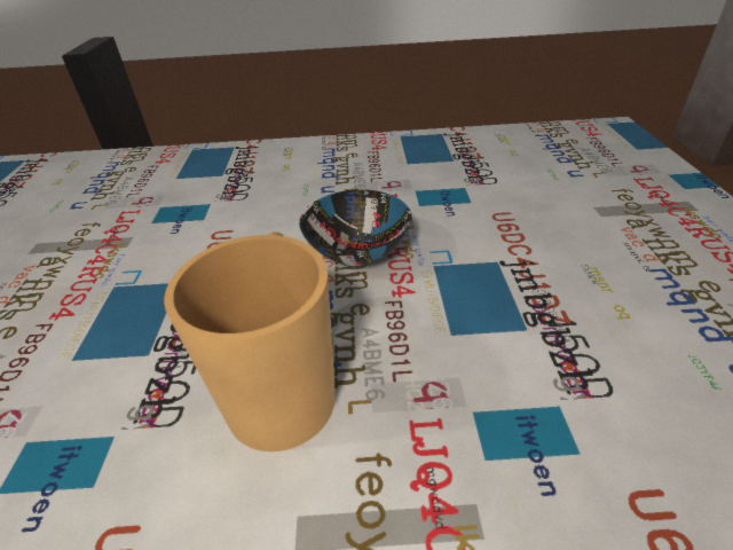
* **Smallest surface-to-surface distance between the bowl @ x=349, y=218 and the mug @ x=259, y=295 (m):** 0.04
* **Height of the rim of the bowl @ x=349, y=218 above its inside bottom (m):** 0.03
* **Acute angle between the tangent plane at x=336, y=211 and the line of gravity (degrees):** 33
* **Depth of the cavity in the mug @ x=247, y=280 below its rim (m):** 0.09
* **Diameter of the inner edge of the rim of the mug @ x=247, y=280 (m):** 0.07
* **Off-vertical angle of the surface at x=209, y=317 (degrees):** 3
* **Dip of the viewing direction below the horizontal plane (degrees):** 40
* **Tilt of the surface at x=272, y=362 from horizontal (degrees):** 87
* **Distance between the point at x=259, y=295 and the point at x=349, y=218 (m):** 0.15
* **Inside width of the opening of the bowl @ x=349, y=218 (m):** 0.08
